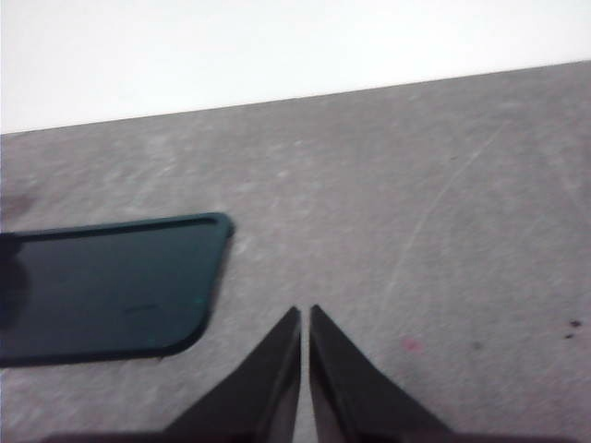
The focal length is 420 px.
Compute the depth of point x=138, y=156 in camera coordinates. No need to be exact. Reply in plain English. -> Maybe 22 inches.
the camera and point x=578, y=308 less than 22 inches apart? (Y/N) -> Y.
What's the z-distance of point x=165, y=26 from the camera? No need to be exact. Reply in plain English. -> Close to 25 inches.
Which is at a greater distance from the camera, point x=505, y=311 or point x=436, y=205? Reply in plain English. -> point x=436, y=205
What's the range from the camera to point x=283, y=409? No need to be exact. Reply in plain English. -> Around 4 inches.
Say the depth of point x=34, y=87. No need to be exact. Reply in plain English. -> Estimated at 27 inches.
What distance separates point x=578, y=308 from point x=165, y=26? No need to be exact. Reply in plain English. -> Straight line: 25 inches.
